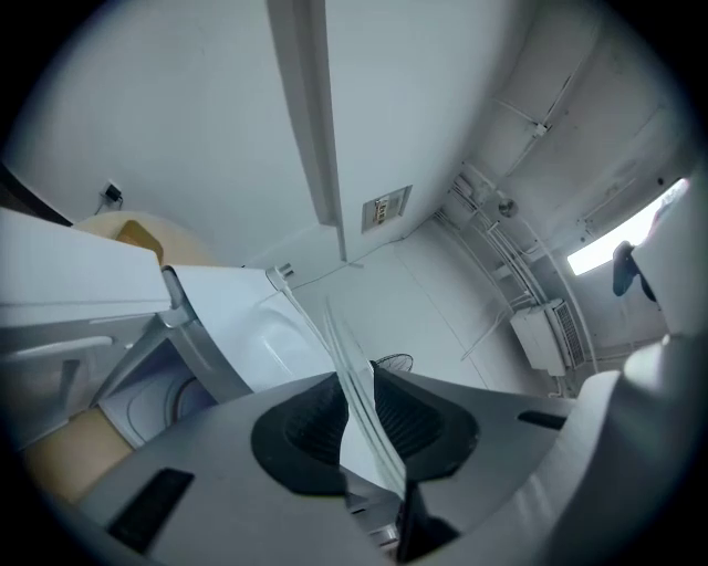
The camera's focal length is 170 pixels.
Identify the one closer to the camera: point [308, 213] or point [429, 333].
point [308, 213]
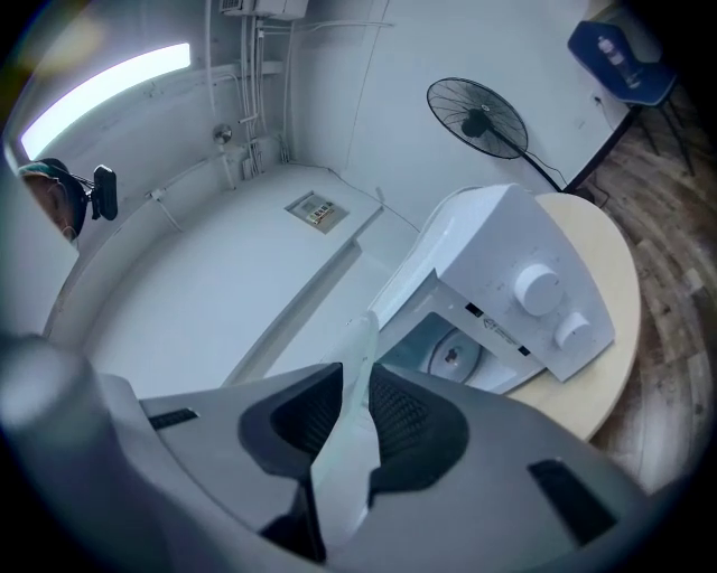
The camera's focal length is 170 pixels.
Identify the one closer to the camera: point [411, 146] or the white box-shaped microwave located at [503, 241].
the white box-shaped microwave located at [503, 241]
